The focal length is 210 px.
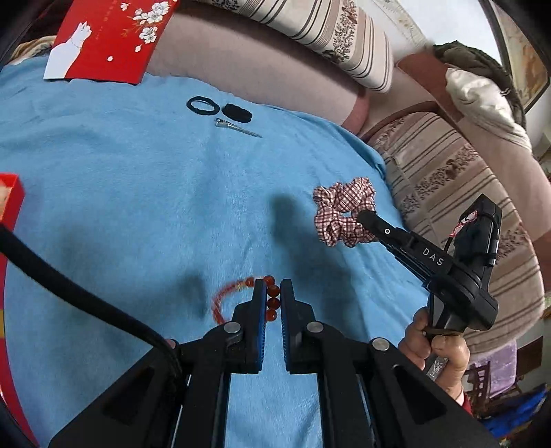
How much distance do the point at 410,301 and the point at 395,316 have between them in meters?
0.094

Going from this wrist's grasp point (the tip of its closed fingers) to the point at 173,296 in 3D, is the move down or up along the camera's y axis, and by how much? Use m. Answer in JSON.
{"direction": "down", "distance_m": 0.022}

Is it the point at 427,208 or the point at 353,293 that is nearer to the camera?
the point at 353,293

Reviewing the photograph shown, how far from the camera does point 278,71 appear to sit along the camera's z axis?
1.294 feet

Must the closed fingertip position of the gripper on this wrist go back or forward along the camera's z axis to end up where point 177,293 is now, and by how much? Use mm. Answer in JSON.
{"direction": "forward", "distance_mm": 34}

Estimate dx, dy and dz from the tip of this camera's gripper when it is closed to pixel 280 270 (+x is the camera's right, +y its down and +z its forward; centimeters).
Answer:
(0.7, 1.0, 10.8)

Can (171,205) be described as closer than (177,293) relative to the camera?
No

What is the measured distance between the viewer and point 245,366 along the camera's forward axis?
62 mm

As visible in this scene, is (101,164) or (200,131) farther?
(200,131)

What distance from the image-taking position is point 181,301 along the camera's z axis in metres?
0.163

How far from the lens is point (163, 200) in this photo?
0.631 feet

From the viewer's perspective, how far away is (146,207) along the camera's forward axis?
7.06 inches

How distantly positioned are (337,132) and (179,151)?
0.463m

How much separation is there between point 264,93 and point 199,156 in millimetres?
312

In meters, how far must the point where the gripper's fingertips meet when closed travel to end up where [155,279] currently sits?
0.105

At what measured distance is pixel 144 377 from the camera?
4.7 cm

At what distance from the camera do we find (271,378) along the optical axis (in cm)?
16.6

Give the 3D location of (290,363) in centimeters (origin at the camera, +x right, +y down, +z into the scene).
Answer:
(0.6, 4.7, 6.5)

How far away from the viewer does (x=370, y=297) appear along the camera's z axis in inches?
11.41

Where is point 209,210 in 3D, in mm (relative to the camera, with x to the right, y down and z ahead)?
(-70, -22, 220)

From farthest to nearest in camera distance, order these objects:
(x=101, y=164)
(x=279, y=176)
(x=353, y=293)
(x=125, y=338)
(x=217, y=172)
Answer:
(x=279, y=176) > (x=353, y=293) > (x=217, y=172) > (x=101, y=164) > (x=125, y=338)

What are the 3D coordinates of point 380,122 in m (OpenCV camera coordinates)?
(0.352, -0.357, 0.573)

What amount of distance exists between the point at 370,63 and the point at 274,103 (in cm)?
28.1

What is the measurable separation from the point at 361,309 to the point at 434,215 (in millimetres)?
386

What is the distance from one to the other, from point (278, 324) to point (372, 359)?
6.14 inches

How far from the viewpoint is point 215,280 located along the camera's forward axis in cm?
19.0

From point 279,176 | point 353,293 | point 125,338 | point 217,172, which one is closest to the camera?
point 125,338
